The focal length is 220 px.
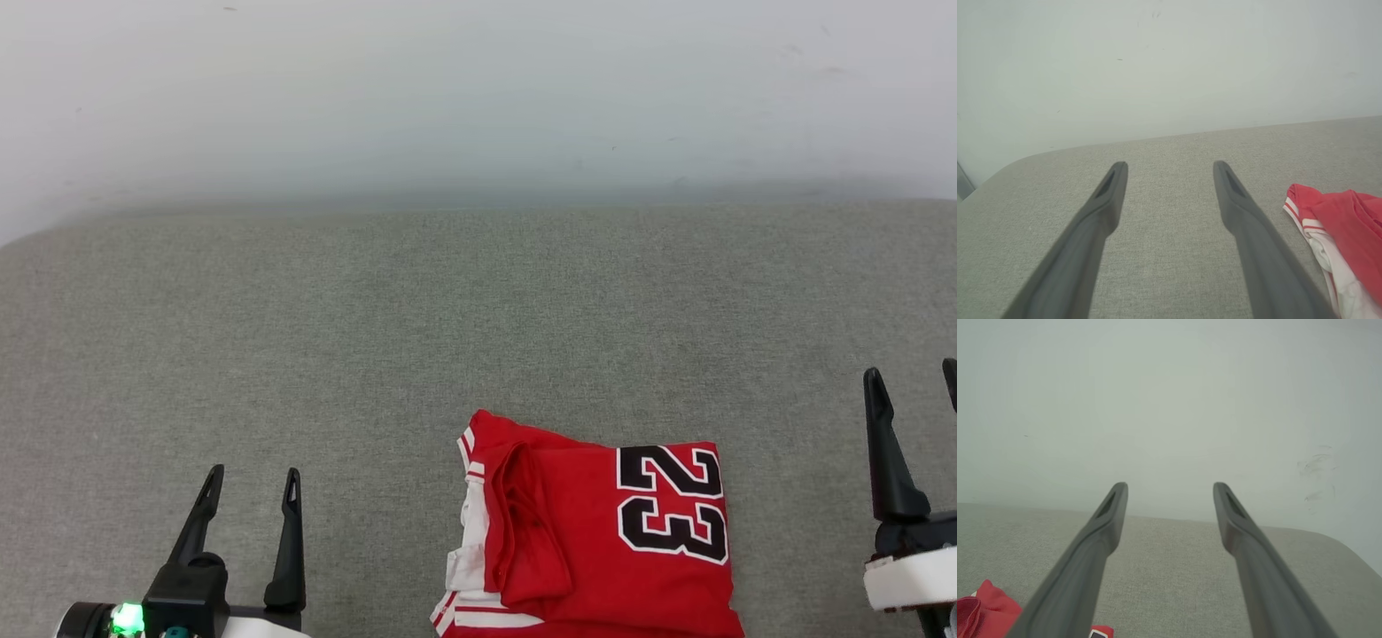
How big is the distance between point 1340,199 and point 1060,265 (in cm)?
23.5

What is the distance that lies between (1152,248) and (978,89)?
71.4 cm

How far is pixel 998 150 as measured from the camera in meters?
0.71

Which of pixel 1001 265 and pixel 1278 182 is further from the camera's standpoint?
pixel 1278 182

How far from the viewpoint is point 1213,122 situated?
64.9cm

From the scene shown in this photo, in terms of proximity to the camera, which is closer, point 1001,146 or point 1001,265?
point 1001,265

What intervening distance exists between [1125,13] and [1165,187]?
1.482 ft

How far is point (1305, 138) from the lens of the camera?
390 millimetres

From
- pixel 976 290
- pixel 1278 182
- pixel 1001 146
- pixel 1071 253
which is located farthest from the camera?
pixel 1001 146

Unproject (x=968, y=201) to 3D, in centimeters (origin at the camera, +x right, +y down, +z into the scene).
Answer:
(-35.0, 7.3, 37.9)

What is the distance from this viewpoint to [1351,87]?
1.952ft

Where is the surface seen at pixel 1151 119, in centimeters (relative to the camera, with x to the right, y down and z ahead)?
(-5.2, -12.1, 64.5)

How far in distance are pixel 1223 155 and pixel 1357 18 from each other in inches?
21.75

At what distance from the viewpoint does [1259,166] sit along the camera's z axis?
32.7 cm

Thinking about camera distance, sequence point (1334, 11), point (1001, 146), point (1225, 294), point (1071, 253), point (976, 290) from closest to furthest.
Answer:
1. point (1071, 253)
2. point (1225, 294)
3. point (976, 290)
4. point (1334, 11)
5. point (1001, 146)

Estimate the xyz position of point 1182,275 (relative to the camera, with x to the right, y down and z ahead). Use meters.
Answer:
(0.012, 0.111, 0.207)

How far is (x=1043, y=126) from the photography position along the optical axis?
26.23 inches

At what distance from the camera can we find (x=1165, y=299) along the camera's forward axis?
193 millimetres

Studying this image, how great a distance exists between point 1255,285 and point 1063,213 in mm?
295

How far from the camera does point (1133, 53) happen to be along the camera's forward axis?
21.90 inches

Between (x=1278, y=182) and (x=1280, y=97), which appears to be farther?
(x=1280, y=97)

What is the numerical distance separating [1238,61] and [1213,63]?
69 millimetres

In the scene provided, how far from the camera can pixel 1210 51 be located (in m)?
0.55
